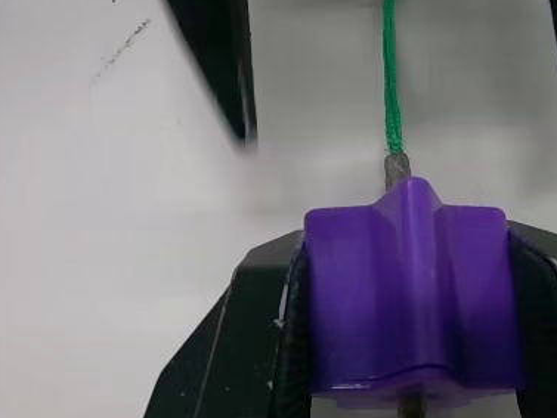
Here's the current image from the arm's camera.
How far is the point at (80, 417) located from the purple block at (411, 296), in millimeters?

roughly 60 millimeters

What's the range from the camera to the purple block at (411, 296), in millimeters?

roughly 77 millimeters

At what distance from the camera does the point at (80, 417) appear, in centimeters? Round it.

roughly 10 centimeters

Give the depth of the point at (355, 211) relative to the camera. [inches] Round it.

roughly 3 inches

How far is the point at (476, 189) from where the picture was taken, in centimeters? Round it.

roughly 11 centimeters

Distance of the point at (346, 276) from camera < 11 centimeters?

yes

